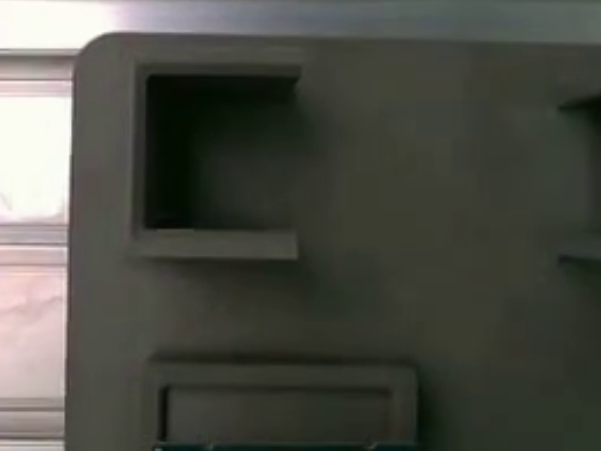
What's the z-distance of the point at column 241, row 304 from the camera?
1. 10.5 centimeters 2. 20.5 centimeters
2
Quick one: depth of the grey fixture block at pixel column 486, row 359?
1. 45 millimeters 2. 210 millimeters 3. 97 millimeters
2
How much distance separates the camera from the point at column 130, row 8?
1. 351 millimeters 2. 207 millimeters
2
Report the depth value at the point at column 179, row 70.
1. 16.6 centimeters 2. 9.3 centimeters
1
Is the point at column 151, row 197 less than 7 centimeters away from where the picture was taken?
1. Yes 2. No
2
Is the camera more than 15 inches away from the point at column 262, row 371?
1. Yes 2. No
2
